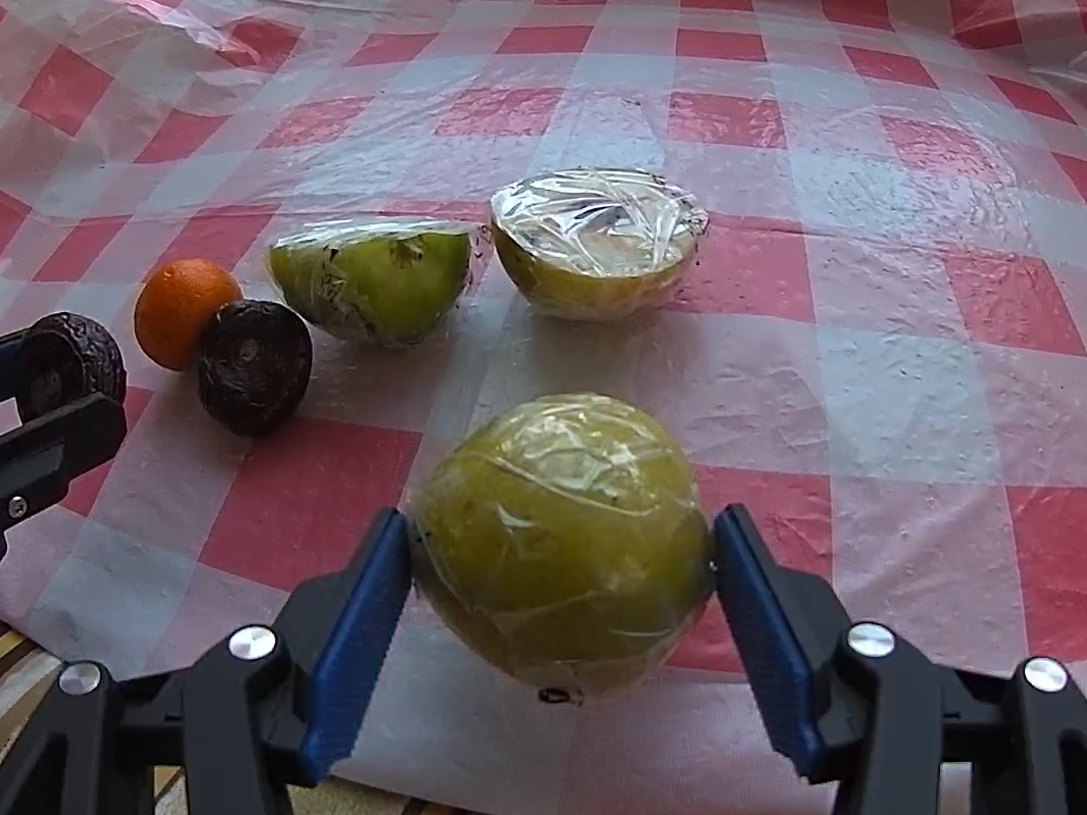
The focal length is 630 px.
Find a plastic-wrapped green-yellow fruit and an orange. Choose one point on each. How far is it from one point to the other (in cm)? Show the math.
Plastic-wrapped green-yellow fruit: at (564, 528), depth ≈ 9.9 cm
Orange: at (178, 298), depth ≈ 17.7 cm
Difference across the image ≈ 13.5 cm
Depth difference = 17.7 − 9.9 = 7.8 cm
Total distance = √(difference across the image² + depth difference²) = √(13.5² + 7.8²) = 15.6 cm
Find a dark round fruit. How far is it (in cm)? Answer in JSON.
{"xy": [258, 344], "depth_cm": 17.6}
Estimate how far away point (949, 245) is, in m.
0.21
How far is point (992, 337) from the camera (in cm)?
18.3
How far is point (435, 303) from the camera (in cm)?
18.0
